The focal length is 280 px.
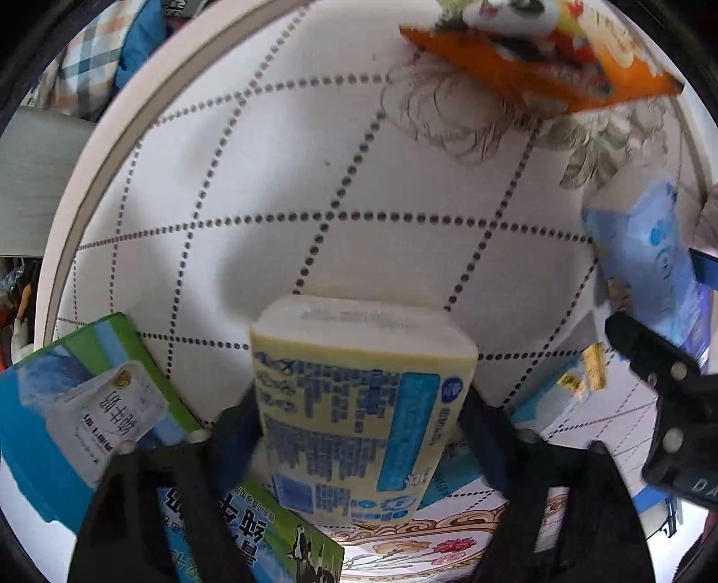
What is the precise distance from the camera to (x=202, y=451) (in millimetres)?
64

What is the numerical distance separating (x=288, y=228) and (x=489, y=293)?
0.067 metres

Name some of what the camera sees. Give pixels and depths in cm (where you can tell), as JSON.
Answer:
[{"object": "light-blue tube", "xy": [551, 395], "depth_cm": 9.1}, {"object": "yellow tissue pack", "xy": [359, 403], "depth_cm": 7.0}, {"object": "blue-green milk carton", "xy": [67, 403]}]

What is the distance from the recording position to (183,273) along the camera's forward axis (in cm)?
8.7

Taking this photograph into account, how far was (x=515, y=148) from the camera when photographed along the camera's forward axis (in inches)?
2.57

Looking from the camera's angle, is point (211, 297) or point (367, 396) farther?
point (211, 297)

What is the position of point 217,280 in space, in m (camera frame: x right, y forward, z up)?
(-0.050, 0.087, 0.009)

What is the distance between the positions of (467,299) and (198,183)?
3.86 inches

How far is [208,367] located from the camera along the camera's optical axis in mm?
101

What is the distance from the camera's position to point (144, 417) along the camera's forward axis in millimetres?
101

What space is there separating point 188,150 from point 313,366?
0.084 meters

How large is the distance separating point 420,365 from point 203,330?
0.081 m

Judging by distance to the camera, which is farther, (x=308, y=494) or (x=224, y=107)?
(x=308, y=494)

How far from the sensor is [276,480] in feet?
0.286

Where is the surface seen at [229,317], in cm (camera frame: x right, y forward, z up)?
(-4.8, 9.2, -0.5)

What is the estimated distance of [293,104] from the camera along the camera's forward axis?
65 mm

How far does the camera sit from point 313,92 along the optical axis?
0.064 meters
